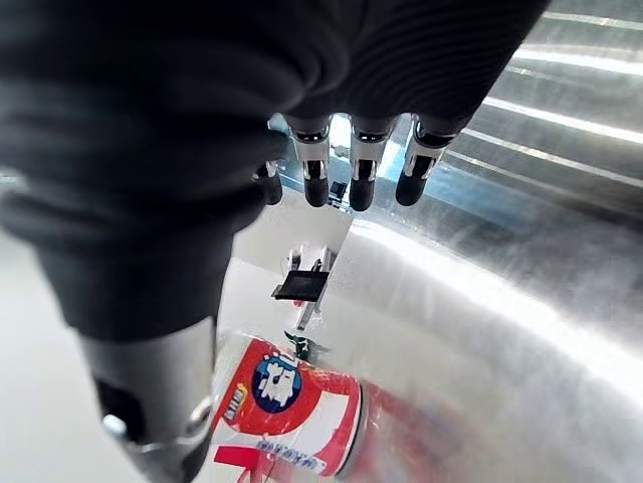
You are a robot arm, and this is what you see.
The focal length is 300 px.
point (498, 60) distance from lens (cm)	7.1
depth to point (489, 373) (cm)	19.3
larger camera distance point (333, 56) or point (472, 405)	point (472, 405)
point (601, 136) range from camera (cm)	16.8
depth at point (463, 17) (cm)	6.0
3D distance between point (538, 75) and point (601, 136) (cm)	6.4
point (538, 75) camera range (cm)	20.2
